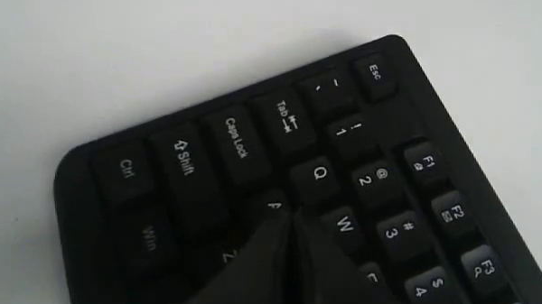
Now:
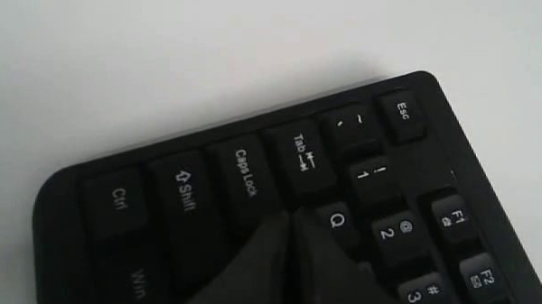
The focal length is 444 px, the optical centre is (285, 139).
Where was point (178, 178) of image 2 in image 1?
[176, 147]
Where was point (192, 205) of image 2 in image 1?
[191, 169]
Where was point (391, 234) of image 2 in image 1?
[369, 180]
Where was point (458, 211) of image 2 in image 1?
[428, 156]
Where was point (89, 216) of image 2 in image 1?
[102, 185]
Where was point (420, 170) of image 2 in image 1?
[393, 123]
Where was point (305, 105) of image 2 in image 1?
[286, 74]
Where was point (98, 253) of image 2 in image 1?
[112, 215]
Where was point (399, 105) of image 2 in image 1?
[371, 67]
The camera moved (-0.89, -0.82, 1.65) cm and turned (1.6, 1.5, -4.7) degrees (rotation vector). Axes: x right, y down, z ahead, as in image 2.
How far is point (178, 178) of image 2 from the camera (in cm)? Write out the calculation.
Same point in image 1: (176, 147)
Lens distortion: small
With the camera's turn undone = (176, 147) rotated by (-1.6, -1.5, 4.7) degrees = (163, 150)
Disparity in y = 150 − 178 = -28 px
Pixels from centre = 150 − 139 = 11 px
Depth = (focal length × move down − pixels from centre × move ahead) ÷ disparity = (444 × (-0.82) − 11 × 1.65) ÷ (-28) = (-364.08 − 18.15) ÷ (-28) = -382.23 ÷ (-28) = 13.7 cm
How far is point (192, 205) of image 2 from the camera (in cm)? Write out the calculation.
Same point in image 1: (191, 169)
Lens distortion: small
With the camera's turn undone = (191, 169) rotated by (-1.6, -1.5, 4.7) degrees = (176, 173)
Disparity in y = 173 − 205 = -32 px
Pixels from centre = 173 − 139 = 34 px
Depth = (focal length × move down − pixels from centre × move ahead) ÷ disparity = (444 × (-0.82) − 34 × 1.65) ÷ (-32) = (-364.08 − 56.1) ÷ (-32) = -420.18 ÷ (-32) = 13.1 cm
